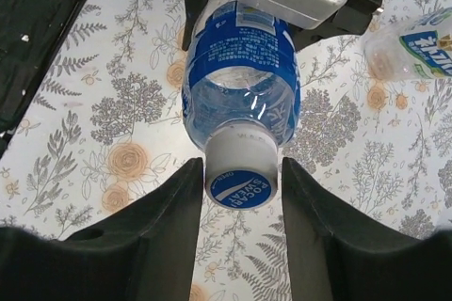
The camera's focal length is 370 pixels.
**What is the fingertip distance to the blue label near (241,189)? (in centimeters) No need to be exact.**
1 centimeter

